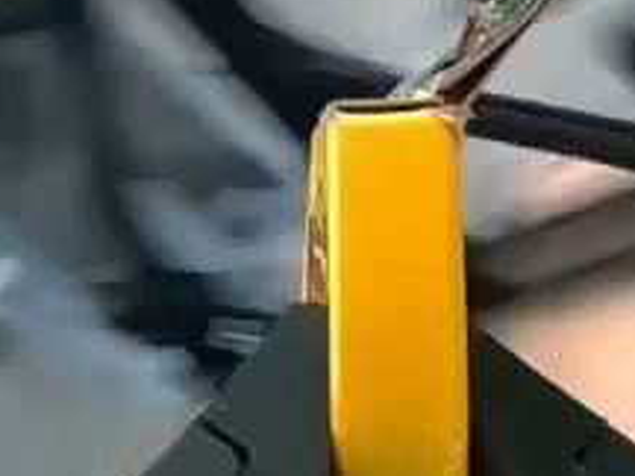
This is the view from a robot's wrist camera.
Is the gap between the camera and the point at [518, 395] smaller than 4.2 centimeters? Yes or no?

No.

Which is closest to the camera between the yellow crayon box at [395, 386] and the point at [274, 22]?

The yellow crayon box at [395, 386].

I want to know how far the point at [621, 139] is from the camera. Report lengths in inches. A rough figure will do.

21 inches.

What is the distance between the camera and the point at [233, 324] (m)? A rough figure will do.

0.79 meters.

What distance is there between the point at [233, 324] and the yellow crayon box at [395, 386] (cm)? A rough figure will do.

72 centimeters.

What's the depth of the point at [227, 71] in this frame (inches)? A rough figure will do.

22 inches.

